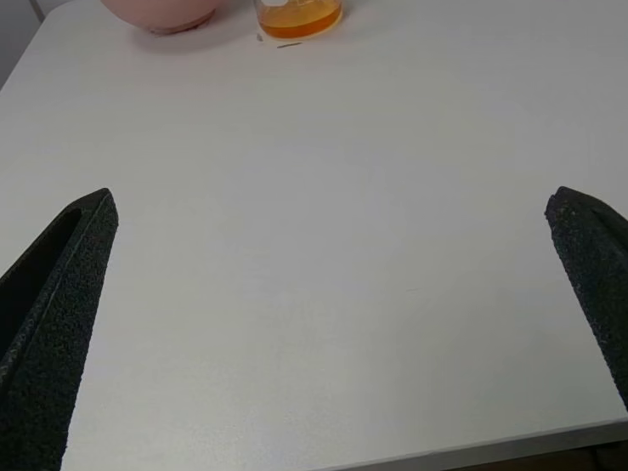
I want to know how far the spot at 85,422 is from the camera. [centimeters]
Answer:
around 24.6 cm
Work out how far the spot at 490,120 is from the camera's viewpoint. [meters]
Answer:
around 0.339 m
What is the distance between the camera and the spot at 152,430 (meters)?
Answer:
around 0.238 m
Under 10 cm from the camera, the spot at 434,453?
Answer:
nope
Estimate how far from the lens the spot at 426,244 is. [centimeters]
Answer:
around 28.2 cm
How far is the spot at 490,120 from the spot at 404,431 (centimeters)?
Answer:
around 20.3 cm
